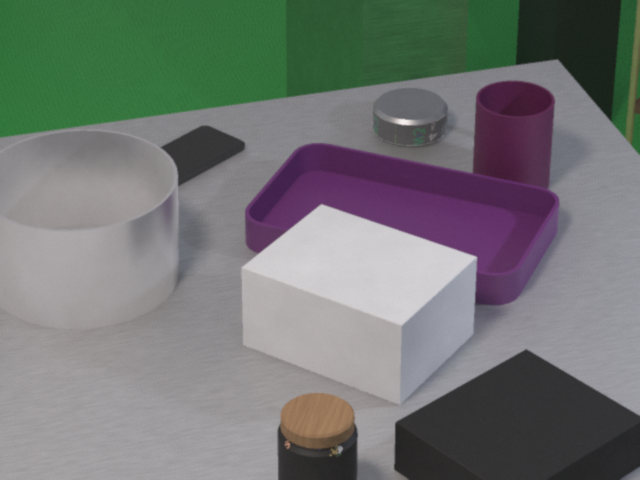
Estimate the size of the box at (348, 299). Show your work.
True size ~ 22.8 cm
Opposite edges: (246, 264), (465, 340)
Size in pixels = sqrt((465 - 246)**2 + (340 - 264)**2) = 232 px
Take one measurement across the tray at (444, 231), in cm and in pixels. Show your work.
True size ~ 30.8 cm
Opposite edges: (259, 193), (545, 252)
Size in pixels = sqrt((545 - 259)**2 + (252 - 193)**2) = 292 px
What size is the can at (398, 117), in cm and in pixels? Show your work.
True size ~ 8.3 cm
Opposite edges: (373, 117), (447, 117)
Size in pixels = 447 - 373 = 74 px
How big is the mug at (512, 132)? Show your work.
True size ~ 8.3 cm
Opposite edges: (474, 130), (552, 136)
Size in pixels = sqrt((552 - 474)**2 + (136 - 130)**2) = 78 px
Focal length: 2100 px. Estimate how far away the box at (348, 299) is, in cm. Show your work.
Distance from the camera = focal length * true size / size in pixels = 2100 * 22.8 / 232 = 206.4 cm
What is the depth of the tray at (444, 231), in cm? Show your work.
Distance from the camera = focal length * true size / size in pixels = 2100 * 30.8 / 292 = 221.5 cm
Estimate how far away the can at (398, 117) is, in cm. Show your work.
Distance from the camera = focal length * true size / size in pixels = 2100 * 8.3 / 74 = 235.5 cm
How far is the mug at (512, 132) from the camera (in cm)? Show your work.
Distance from the camera = focal length * true size / size in pixels = 2100 * 8.3 / 78 = 223.5 cm
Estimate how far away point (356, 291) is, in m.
1.96
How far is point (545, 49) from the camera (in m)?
4.07
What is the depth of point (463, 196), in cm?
227.0
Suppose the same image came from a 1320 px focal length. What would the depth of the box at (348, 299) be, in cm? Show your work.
Distance from the camera = focal length * true size / size in pixels = 1320 * 22.8 / 232 = 129.7 cm
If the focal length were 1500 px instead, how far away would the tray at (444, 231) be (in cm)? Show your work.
Distance from the camera = focal length * true size / size in pixels = 1500 * 30.8 / 292 = 158.2 cm
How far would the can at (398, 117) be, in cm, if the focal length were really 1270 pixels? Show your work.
Distance from the camera = focal length * true size / size in pixels = 1270 * 8.3 / 74 = 142.4 cm
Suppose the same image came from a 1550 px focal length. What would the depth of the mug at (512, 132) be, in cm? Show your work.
Distance from the camera = focal length * true size / size in pixels = 1550 * 8.3 / 78 = 164.9 cm
